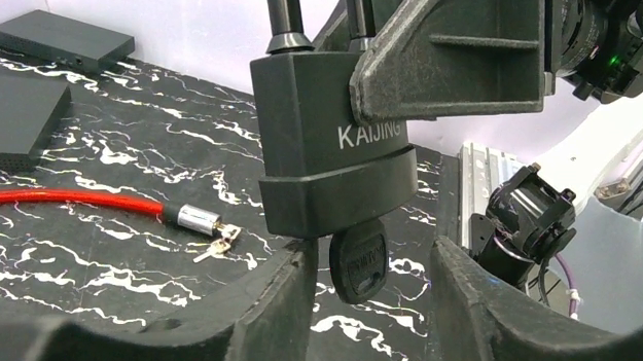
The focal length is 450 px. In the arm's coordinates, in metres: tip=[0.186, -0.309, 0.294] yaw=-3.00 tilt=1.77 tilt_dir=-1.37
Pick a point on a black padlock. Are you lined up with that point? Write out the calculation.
Black padlock: at (340, 179)
Where the gripper would land if it went straight down: (371, 242)
Gap right in the image ≈ -0.017 m
Gap up in the image ≈ -0.011 m (as if seen from straight overhead; perspective puts the point's pixel above the landing spot)
Image right, in the arm's axes = (cos(yaw), sin(yaw)) = (cos(-3.00), sin(-3.00)) = (-0.990, -0.141)
Image up, in the arm's axes = (-sin(yaw), cos(yaw)) = (0.141, -0.990)
Move = gap right × image right + gap up × image up = -0.017 × (-0.990, -0.141) + (-0.011) × (0.141, -0.990) = (0.015, 0.013) m
Target = tip + move = (0.186, -0.309) + (0.015, 0.013) = (0.201, -0.296) m
Length of the move = √(0.015² + 0.013²) = 0.01985 m
Lined up (within 0.02 m)? 0.01985 < 0.02, so yes
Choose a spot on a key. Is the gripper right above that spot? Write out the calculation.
Key: at (358, 246)
Where the gripper would land if it went straight down: (371, 242)
Gap right in the image ≈ -0.005 m
Gap up in the image ≈ -0.009 m
Image right, in the arm's axes = (cos(yaw), sin(yaw)) = (cos(-3.00), sin(-3.00)) = (-0.990, -0.141)
Image up, in the arm's axes = (-sin(yaw), cos(yaw)) = (0.141, -0.990)
Move = gap right × image right + gap up × image up = -0.005 × (-0.990, -0.141) + (-0.009) × (0.141, -0.990) = (0.004, 0.010) m
Target = tip + move = (0.186, -0.309) + (0.004, 0.010) = (0.190, -0.299) m
Length of the move = √(0.004² + 0.010²) = 0.011 m
Lined up (within 0.02 m)? 0.011 < 0.02, so yes
